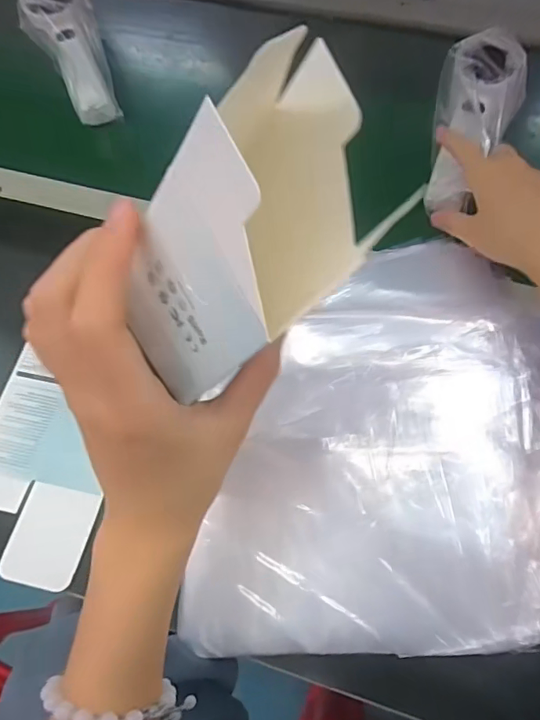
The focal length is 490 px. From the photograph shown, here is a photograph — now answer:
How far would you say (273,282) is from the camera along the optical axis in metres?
0.17

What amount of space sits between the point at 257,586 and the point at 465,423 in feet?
0.60

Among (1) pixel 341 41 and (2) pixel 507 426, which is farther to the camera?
(1) pixel 341 41

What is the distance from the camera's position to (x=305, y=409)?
35.9cm

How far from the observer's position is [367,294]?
41.8 cm

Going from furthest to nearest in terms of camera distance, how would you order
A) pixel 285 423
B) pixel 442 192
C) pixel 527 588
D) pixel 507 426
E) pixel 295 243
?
pixel 442 192
pixel 285 423
pixel 507 426
pixel 527 588
pixel 295 243

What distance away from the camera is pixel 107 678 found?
0.739 ft

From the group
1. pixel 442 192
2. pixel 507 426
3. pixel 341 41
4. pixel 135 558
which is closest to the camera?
pixel 135 558

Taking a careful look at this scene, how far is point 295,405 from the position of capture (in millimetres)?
363

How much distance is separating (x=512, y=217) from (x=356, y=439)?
0.20m

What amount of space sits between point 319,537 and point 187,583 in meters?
0.10

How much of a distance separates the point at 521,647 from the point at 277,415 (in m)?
0.22

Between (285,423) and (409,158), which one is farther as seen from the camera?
(409,158)

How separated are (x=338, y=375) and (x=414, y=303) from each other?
0.10 metres

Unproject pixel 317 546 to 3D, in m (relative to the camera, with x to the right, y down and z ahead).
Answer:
(0.034, 0.130, 0.323)

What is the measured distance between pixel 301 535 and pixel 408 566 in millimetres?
76

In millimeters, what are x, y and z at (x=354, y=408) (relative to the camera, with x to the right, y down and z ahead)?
(63, 37, 349)

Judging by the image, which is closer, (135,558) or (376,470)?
(135,558)

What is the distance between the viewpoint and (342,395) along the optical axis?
35.7 cm

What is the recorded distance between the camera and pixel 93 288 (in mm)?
178

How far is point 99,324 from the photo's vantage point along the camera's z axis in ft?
0.59

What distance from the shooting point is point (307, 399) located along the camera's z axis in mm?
363

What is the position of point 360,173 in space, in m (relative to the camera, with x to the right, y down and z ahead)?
(0.132, -0.254, 0.713)
